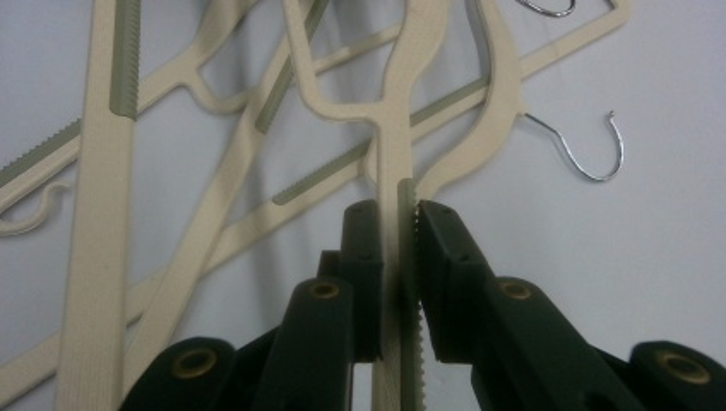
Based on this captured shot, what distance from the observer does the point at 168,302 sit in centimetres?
14.7

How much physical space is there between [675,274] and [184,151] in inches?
11.12

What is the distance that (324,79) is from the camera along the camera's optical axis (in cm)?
18.9

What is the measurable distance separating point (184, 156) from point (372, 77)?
101 millimetres

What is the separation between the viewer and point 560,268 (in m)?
0.20

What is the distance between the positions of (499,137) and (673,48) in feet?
0.60

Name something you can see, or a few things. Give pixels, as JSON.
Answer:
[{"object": "hanger bar", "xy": [403, 161]}]

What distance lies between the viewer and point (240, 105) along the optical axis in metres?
0.17

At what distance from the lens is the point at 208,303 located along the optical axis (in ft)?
0.50

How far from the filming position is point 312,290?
66 mm

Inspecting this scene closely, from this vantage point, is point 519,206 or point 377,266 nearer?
point 377,266

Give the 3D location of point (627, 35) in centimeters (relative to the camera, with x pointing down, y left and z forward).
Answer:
(-12.0, -18.6, 25.9)

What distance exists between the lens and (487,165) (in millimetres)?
204

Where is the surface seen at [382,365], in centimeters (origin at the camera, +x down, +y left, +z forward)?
(3.5, -0.4, 8.0)

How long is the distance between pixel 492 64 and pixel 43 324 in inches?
9.55

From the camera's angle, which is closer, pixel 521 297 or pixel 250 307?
pixel 521 297

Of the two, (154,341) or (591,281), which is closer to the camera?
(154,341)

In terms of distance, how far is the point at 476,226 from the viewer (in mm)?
194
